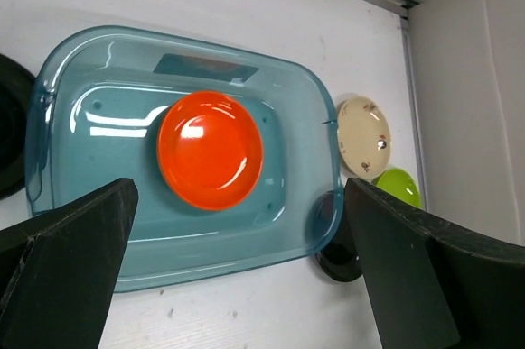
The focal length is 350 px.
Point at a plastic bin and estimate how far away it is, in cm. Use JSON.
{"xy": [318, 151], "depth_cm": 50.7}
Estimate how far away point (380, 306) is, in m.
0.113
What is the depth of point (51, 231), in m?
0.089
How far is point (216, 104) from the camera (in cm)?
45.3
